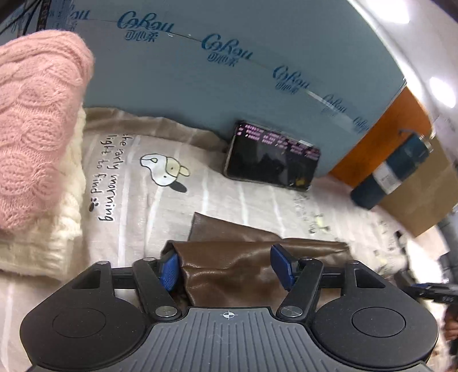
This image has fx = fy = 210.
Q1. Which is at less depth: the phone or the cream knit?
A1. The cream knit.

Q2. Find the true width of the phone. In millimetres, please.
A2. 74 mm.

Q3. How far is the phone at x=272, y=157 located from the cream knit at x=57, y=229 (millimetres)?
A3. 263 mm.

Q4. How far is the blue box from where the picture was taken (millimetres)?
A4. 206 mm.

